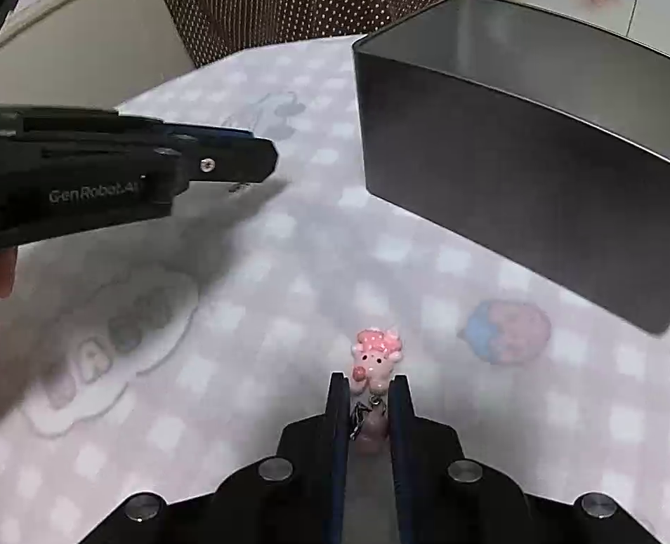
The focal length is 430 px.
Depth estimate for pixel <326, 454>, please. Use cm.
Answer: 8.4
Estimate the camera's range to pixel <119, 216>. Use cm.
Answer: 9.5
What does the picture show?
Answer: A black gripper holds a small pink animal-shaped charm over a pale checkered tablecloth, with a dark grey box and another black gripper nearby.
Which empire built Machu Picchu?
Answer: The Inca Empire built Machu Picchu in the 15th century.
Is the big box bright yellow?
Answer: No, it's dark grey.
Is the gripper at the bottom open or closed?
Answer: Nearly closed, on a small charm.
